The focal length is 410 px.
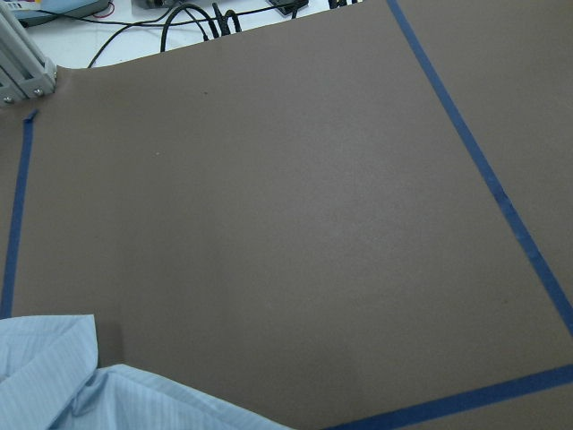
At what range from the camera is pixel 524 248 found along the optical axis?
299 mm

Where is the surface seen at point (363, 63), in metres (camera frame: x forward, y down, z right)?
(0.412, -0.150, 0.075)

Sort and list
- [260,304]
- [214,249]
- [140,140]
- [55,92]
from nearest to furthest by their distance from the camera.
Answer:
[260,304] → [214,249] → [140,140] → [55,92]

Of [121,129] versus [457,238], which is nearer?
[457,238]

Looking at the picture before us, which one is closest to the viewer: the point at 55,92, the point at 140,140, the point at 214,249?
the point at 214,249

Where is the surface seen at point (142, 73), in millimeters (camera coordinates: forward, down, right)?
(443, -150, -155)

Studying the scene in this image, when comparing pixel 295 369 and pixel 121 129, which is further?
pixel 121 129

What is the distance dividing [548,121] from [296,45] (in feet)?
0.82

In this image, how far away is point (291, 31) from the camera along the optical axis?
448 mm

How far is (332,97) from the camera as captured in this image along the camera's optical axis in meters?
0.40

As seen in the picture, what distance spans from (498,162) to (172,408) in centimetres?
30.8

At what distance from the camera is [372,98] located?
0.39m

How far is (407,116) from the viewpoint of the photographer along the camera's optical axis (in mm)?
372

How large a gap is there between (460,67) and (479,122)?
0.07 metres

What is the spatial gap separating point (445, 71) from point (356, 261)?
0.21 meters

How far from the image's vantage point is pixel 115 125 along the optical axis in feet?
1.35

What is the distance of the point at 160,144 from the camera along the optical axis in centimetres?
39.2

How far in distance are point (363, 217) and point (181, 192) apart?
158 millimetres

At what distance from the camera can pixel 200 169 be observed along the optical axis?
371 mm

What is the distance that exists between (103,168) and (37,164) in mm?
71

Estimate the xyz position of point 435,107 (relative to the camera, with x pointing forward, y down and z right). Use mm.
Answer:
(373, -95, 133)

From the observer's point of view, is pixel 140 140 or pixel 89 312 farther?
pixel 140 140

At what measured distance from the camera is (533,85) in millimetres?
371
